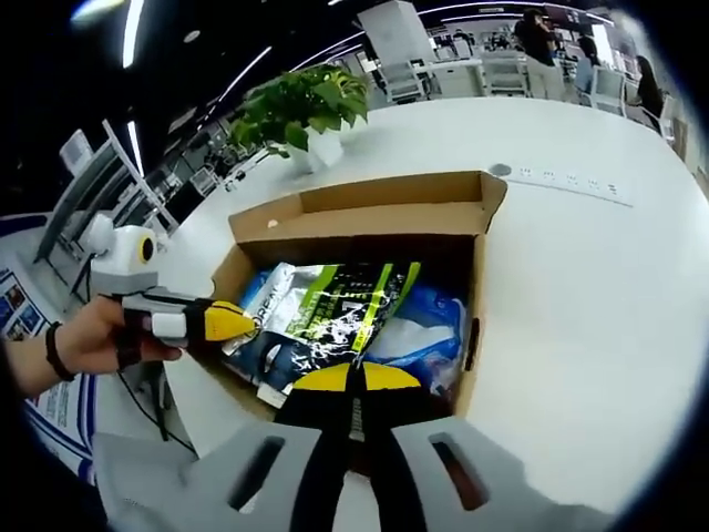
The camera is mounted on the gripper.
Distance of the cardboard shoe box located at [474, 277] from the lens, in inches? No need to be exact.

5 in from the camera.

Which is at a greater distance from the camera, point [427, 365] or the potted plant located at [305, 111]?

The potted plant located at [305, 111], by depth.

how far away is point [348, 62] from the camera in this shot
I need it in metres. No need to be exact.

3.99 m.

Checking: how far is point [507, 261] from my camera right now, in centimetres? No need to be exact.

It's roughly 21 cm from the lens.

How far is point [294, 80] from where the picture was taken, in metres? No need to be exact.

That's 0.38 m.

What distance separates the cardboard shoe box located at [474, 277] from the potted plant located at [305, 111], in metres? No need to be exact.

Just about 0.50 m.

